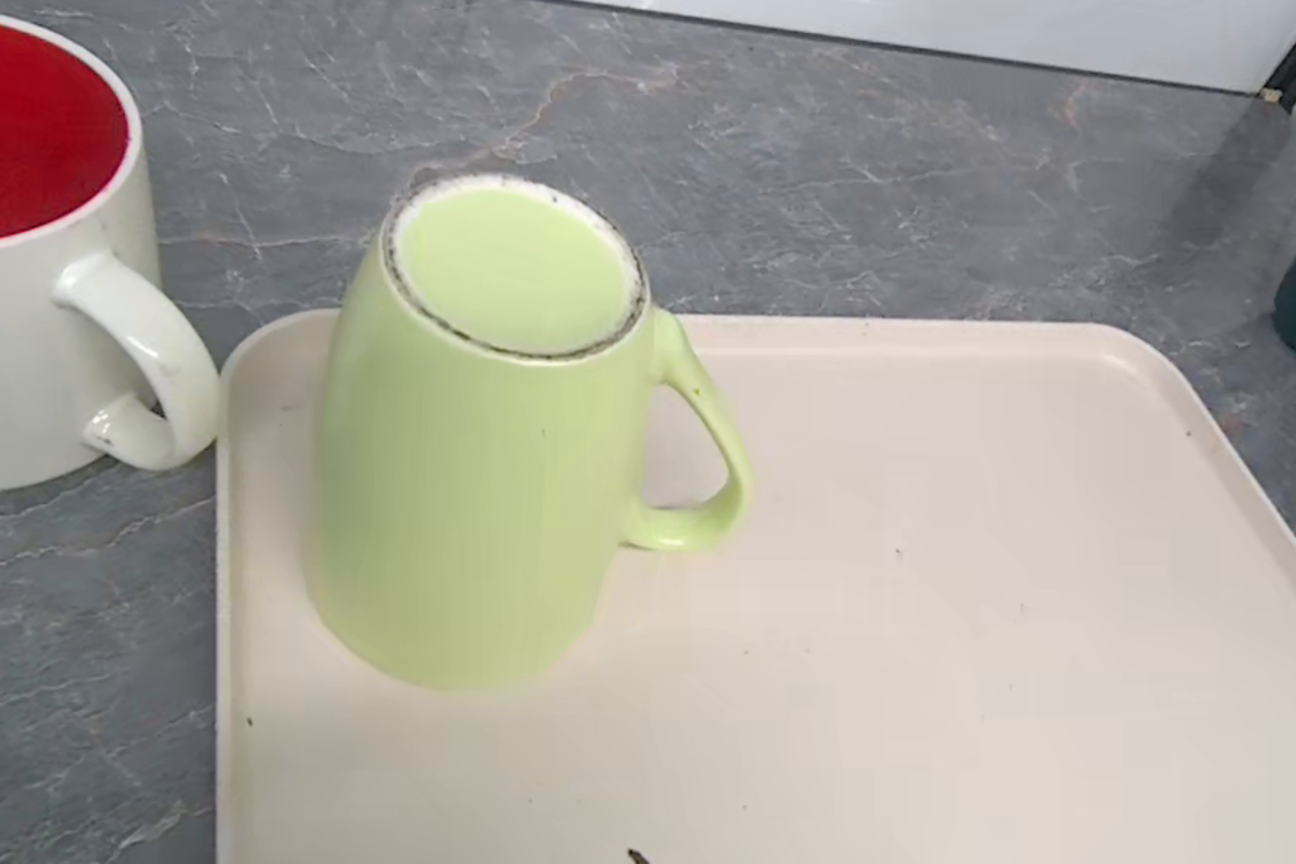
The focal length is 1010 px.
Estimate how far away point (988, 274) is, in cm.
47.4
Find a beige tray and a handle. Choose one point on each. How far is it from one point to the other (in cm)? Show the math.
Beige tray: pixel (1003, 742), depth ≈ 31.0 cm
Handle: pixel (160, 435), depth ≈ 26.2 cm
Difference in the image plane ≈ 24.8 cm
Depth difference = 31.0 − 26.2 = 4.8 cm
Straight-line distance = √(difference in the image plane² + depth difference²) = √(24.8² + 4.8²) = 25.3 cm
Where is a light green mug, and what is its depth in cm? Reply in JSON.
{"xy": [501, 354], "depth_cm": 20.2}
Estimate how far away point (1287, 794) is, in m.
0.333
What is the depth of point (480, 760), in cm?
25.8
